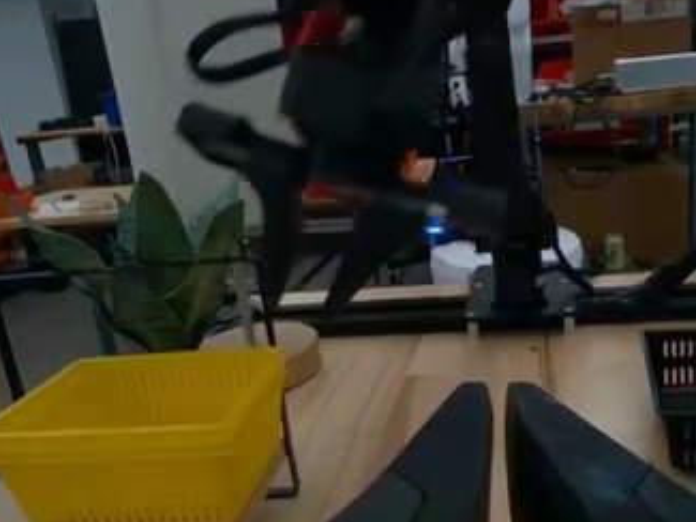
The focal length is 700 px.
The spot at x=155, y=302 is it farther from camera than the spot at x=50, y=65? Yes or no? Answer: no
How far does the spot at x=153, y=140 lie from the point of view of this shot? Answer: Its depth is about 65 centimeters.
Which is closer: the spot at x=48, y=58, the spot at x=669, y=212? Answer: The spot at x=669, y=212 is nearer the lens.
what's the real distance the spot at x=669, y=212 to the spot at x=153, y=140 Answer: Around 222 centimeters, point to point.
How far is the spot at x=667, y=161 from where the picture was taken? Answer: About 247 centimeters from the camera.
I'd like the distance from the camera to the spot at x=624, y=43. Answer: Approximately 241 centimeters.
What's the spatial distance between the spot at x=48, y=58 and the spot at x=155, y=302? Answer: Looks like 512 centimeters.
